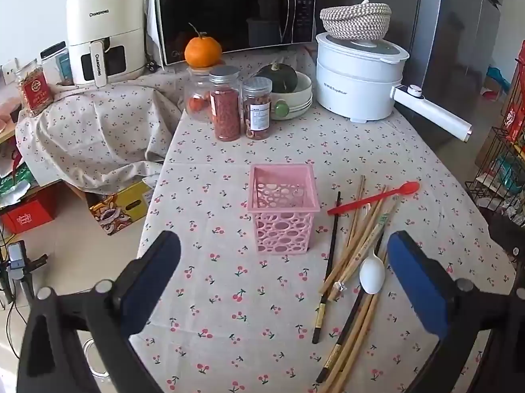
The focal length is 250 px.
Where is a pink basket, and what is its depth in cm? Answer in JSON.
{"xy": [288, 225], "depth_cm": 27.4}
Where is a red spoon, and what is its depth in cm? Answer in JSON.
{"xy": [408, 187], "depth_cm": 40.1}
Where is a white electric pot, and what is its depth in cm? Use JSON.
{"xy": [359, 75], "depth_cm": 49.1}
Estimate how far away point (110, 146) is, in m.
0.546
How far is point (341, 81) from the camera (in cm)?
51.9
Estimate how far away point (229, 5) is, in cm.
52.1
